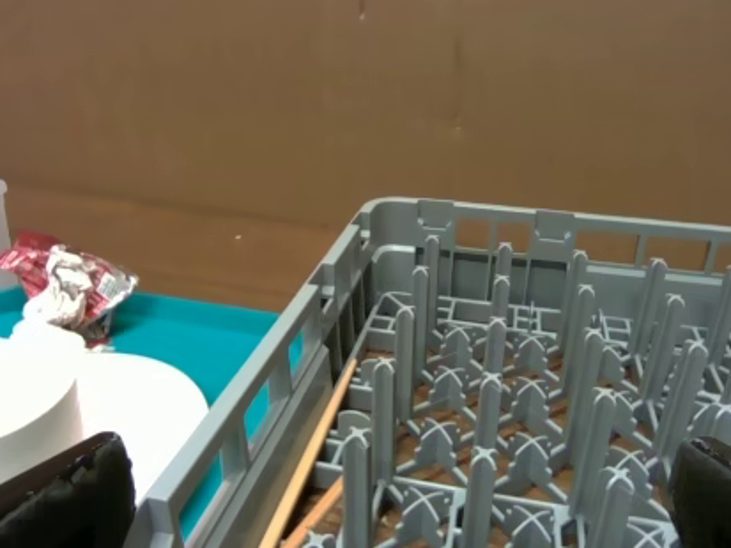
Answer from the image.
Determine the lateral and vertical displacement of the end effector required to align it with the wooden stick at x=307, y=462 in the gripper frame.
Shift 5.2 cm to the left and 15.5 cm down.
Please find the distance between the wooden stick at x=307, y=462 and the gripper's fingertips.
About 22.9 cm straight-line.
